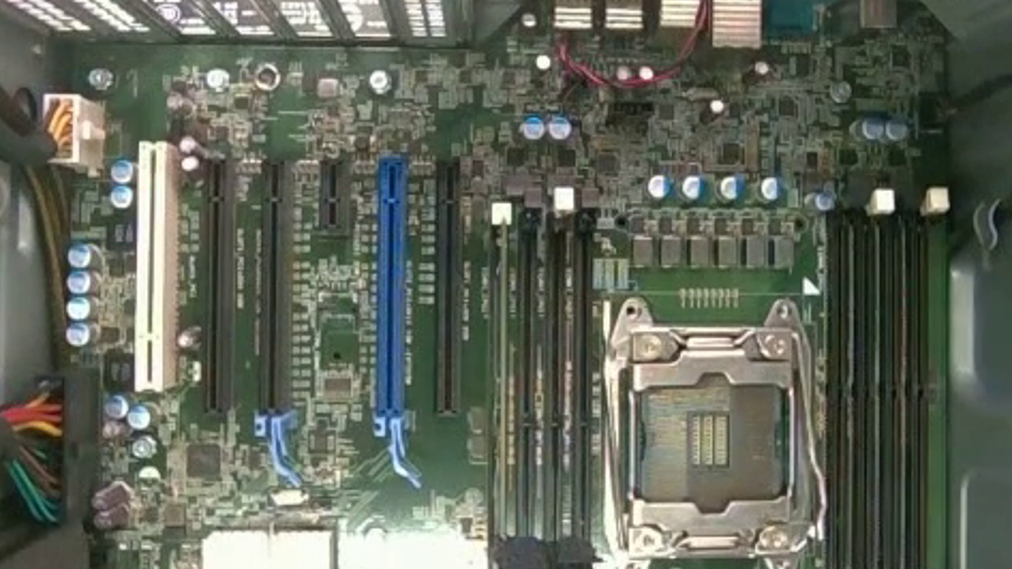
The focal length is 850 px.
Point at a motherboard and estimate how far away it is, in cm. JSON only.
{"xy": [428, 304], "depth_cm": 30.5}
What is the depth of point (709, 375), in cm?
30.6
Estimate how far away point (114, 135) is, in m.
0.30
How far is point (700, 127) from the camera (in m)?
0.31
